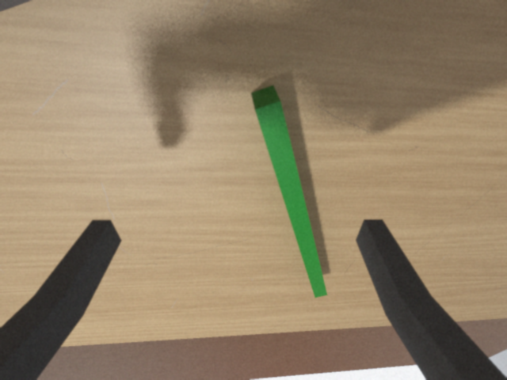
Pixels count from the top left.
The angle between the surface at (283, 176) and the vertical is 90°.
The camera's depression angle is 49°.
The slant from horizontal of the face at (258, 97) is 90°.
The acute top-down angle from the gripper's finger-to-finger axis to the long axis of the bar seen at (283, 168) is 73°.
